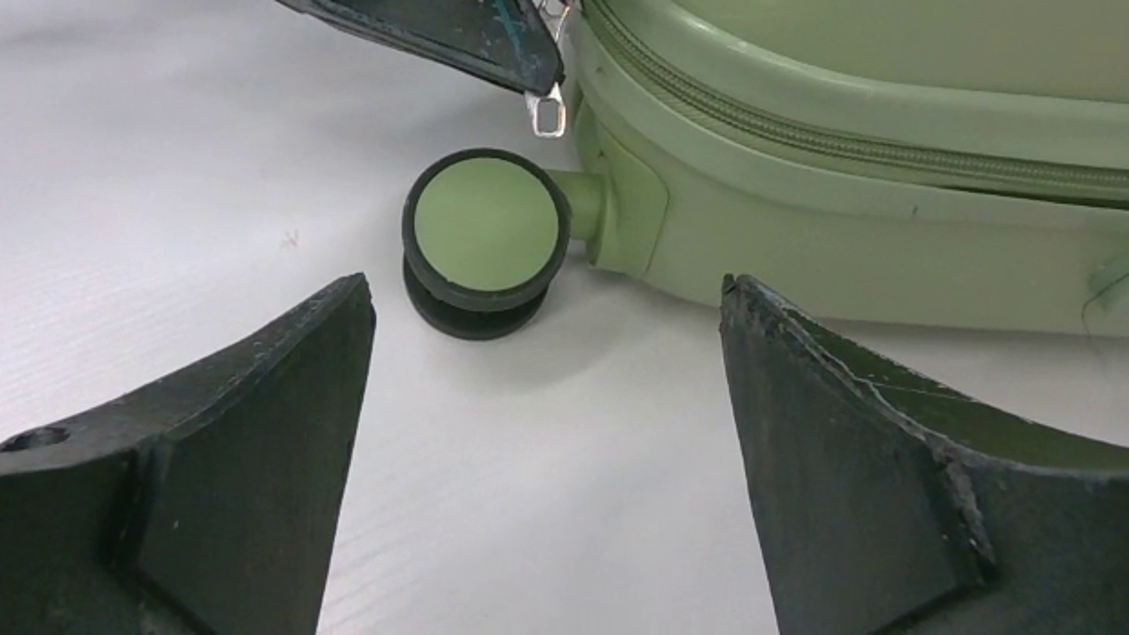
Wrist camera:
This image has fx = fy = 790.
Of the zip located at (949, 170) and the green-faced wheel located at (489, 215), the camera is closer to the zip.
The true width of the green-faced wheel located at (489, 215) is 51 millimeters.
